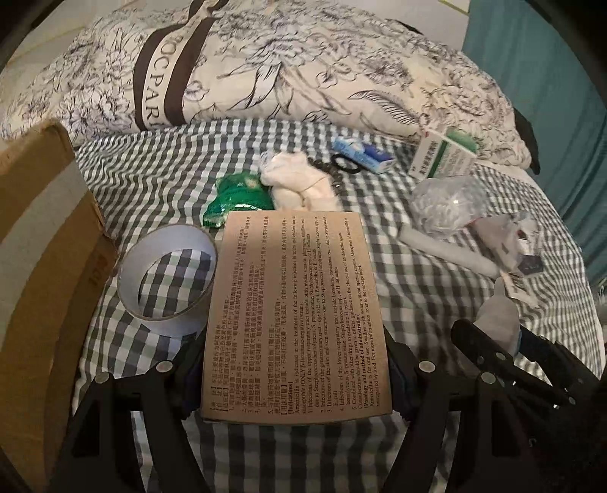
Question: Which object, the blue tube box at (362,154) or the tape roll at (167,281), has more distance to the camera?
Answer: The more distant is the blue tube box.

Question: Find the depth of the crumpled tissue at (300,186).
Answer: I'd estimate 19.4 cm.

Question: Tell me how far it is between the flat tan medicine box at (296,315) and the green packet at (237,197).
Answer: I get 13.7 cm.

Question: I'm wondering how far the blue tube box at (362,154) is from the tape roll at (167,281).
Answer: Best guess: 25.6 cm.

Question: What depth would a depth sensor at the camera report for the green packet at (237,197)?
Answer: 19.4 cm.

Question: So how far is the crumpled tissue at (300,186) from the floral pillow at (266,68)?
Answer: Roughly 24.7 cm.

